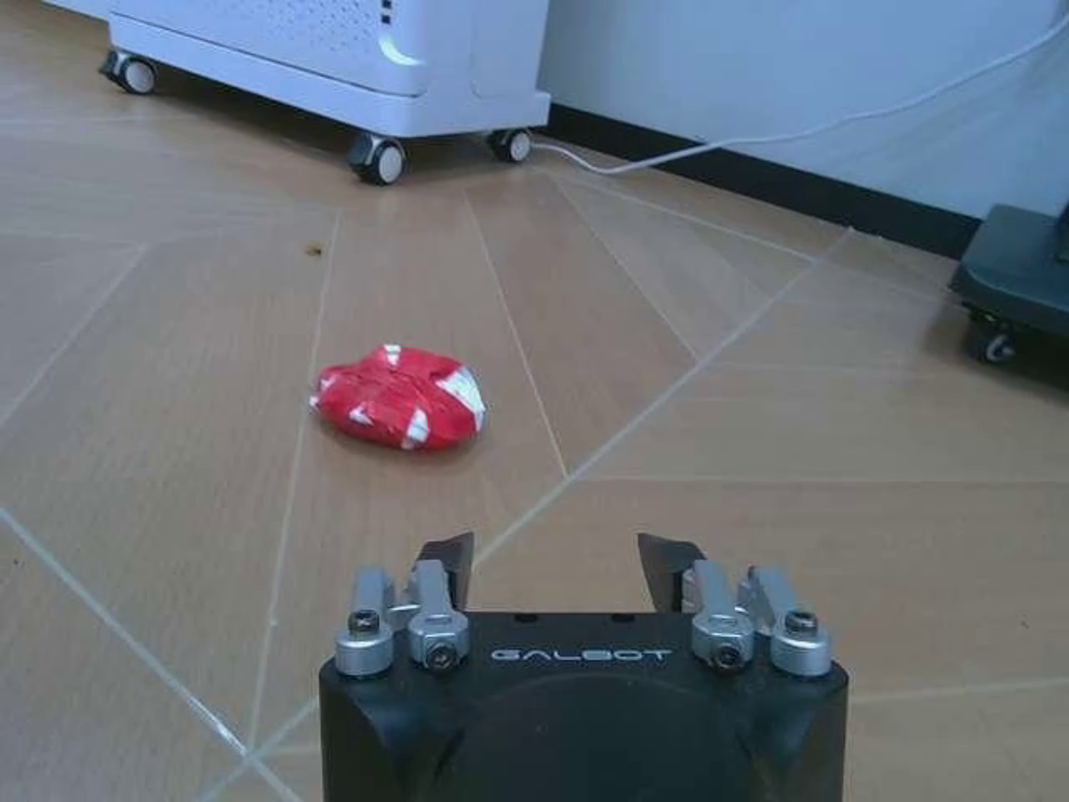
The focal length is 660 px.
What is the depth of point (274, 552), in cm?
28.0
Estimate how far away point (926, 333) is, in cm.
64.0
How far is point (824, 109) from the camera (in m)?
0.94
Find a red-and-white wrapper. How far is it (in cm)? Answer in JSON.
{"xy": [410, 400], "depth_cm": 33.8}
